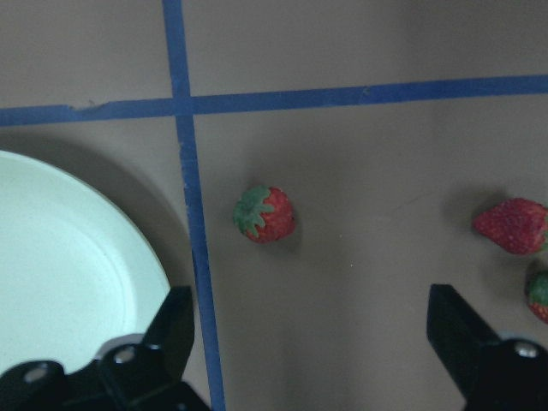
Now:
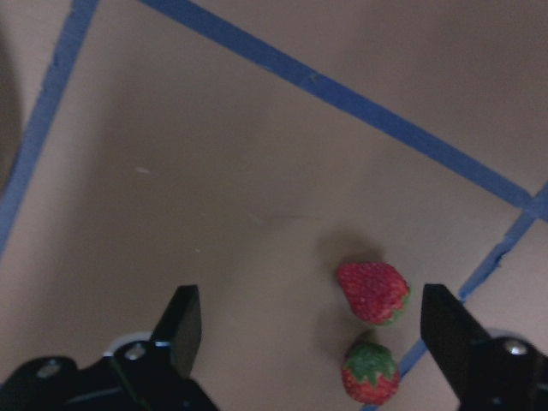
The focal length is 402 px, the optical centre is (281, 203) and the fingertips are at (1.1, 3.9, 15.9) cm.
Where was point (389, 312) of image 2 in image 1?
[540, 236]
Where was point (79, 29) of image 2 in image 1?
[190, 153]
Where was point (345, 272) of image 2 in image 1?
[481, 223]
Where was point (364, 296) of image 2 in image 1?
[510, 234]
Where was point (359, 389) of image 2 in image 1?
out of view
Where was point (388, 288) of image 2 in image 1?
[527, 217]
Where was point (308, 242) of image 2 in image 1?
[435, 215]
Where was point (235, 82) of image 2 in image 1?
[311, 128]
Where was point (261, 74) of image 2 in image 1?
[327, 112]
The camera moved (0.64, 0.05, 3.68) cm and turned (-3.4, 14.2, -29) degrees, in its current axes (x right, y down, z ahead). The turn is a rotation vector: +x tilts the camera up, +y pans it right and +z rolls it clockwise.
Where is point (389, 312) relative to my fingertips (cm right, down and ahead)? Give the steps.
Same point in image 1: (540, 236)
Lens distortion: small
With the camera's turn undone = (540, 236) rotated by (3.4, -14.2, 29) degrees = (382, 295)
Parallax in y = 295 - 312 = -17 px
Pixels from centre = 295 - 203 = 92 px
Depth = (focal length * move down - pixels from centre * move ahead) / parallax = (402 * 0.05 - 92 * 3.68) / (-17) = (20.1 - 338.56) / (-17) = -318.46 / (-17) = 18.7 cm
Right of the camera = (x - centre x) * depth / focal length = (389 - 281) * 18.7 / 402 = 5.0 cm
Down from the camera = (y - centre y) * depth / focal length = (312 - 203) * 18.7 / 402 = 5.1 cm
Offset = (right, down, depth) - fingertips = (5.0, 5.1, 18.7) - (1.1, 3.9, 15.9) = (3.9, 1.2, 2.8) cm
Between the fingers? no
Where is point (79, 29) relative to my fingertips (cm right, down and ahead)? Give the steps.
Same point in image 1: (190, 153)
Lens distortion: small
With the camera's turn undone = (190, 153) rotated by (3.4, -14.2, 29) degrees = (126, 56)
Parallax in x = 126 - 79 = 47 px
Pixels from centre = 126 - 281 = -155 px
Depth = (focal length * move right - pixels from centre * move ahead) / parallax = (402 * 0.64 - (-155) * 3.68) / 47 = (257.28 - (-570.4)) / 47 = 827.68 / 47 = 17.6 cm
Right of the camera = (x - centre x) * depth / focal length = (79 - 281) * 17.6 / 402 = -8.8 cm
Down from the camera = (y - centre y) * depth / focal length = (29 - 203) * 17.6 / 402 = -7.6 cm
Offset = (right, down, depth) - fingertips = (-8.8, -7.6, 17.6) - (1.1, 3.9, 15.9) = (-9.9, -11.5, 1.7) cm
Between the fingers? no
